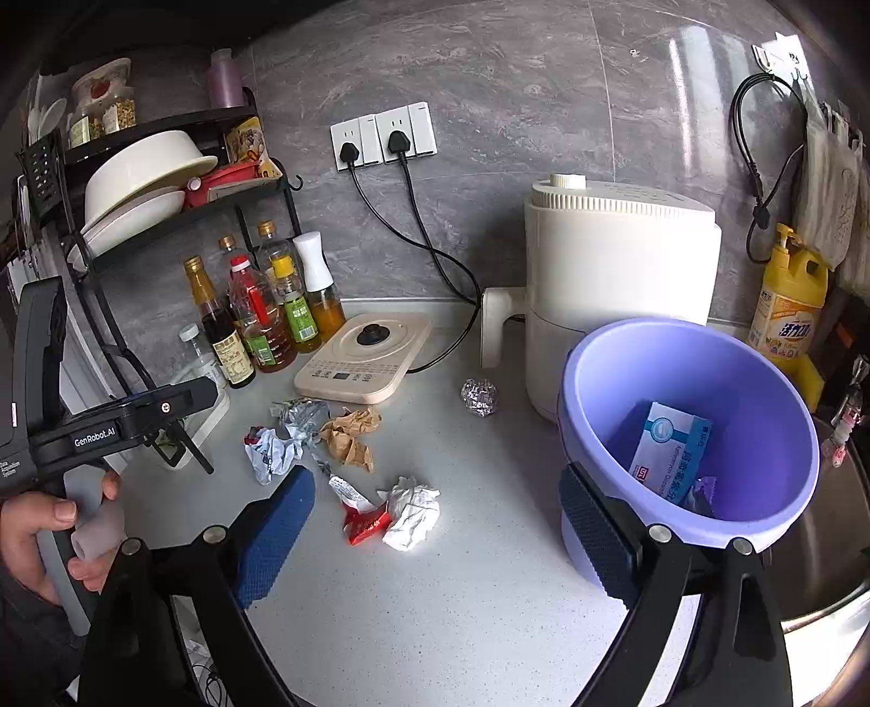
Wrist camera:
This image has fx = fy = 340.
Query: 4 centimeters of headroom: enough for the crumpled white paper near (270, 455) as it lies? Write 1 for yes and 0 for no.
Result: 0
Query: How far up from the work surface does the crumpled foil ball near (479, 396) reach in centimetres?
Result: It's 3.8 centimeters tall.
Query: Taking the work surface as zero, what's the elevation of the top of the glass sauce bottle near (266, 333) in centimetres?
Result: Its top is 19.1 centimeters up.
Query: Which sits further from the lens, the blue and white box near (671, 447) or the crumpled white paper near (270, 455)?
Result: the crumpled white paper
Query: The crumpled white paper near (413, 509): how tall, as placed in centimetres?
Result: Its top is 2.4 centimeters up.
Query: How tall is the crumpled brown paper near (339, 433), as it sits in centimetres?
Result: It stands 3.7 centimeters high.
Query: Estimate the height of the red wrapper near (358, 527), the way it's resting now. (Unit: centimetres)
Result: Its top is 2.2 centimeters up.
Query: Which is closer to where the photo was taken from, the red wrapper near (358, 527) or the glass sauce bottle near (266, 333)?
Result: Going with the red wrapper.
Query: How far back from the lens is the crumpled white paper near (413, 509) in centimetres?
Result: About 28.7 centimeters.
